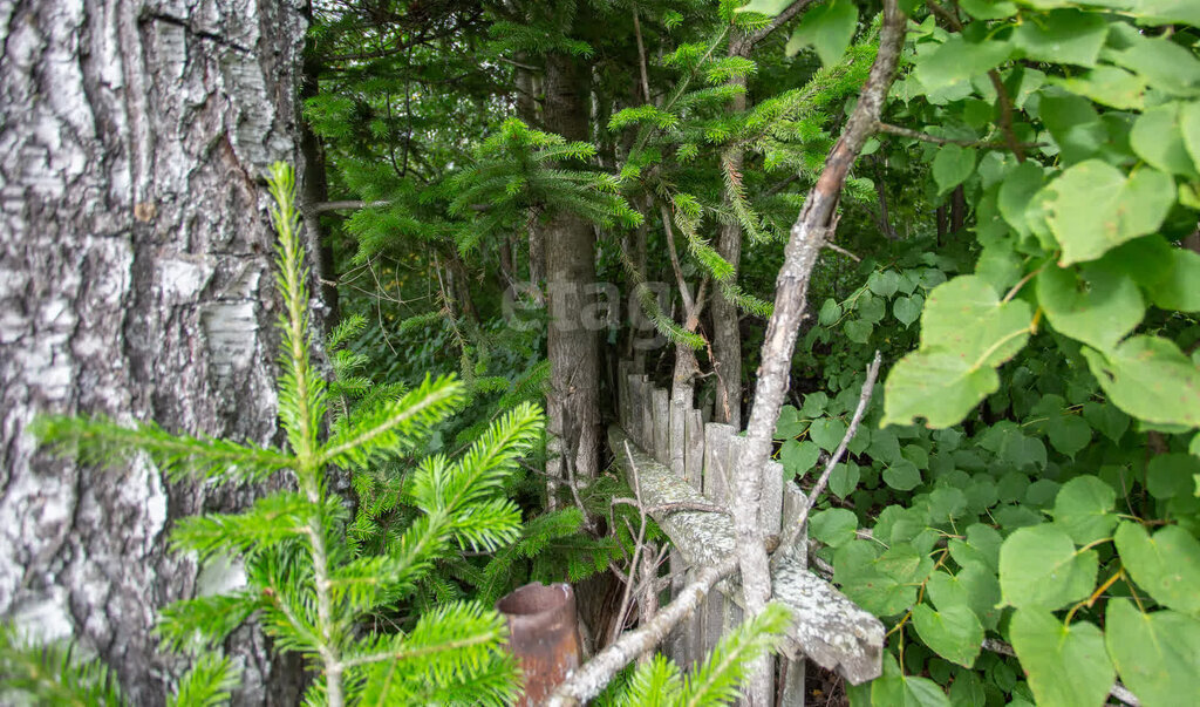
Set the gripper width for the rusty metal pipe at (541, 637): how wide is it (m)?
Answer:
0.100 m.
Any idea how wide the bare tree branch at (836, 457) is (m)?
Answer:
0.017 m.
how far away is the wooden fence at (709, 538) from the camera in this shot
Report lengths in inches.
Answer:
65.6 in.
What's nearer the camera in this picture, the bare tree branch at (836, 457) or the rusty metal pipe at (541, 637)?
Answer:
The rusty metal pipe.
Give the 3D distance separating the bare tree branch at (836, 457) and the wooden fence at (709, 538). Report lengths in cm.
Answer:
42.9 cm.
